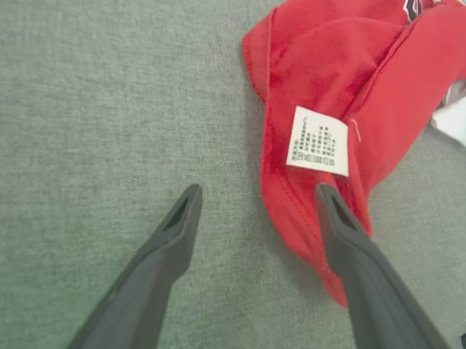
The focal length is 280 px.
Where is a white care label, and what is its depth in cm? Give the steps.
Position in the image: (317, 146)
Opposite edges: (316, 169), (326, 115)
Size in pixels = √((326 - 316)² + (169 - 115)²) = 55 px
True size ≈ 2.6 cm
Depth = focal length × true size / size in pixels = 280 × 2.6 / 55 = 13.2 cm
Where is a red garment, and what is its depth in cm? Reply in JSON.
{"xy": [358, 53], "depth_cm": 14.7}
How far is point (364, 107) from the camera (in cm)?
14.0
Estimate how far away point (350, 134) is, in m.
0.14
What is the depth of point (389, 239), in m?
0.17
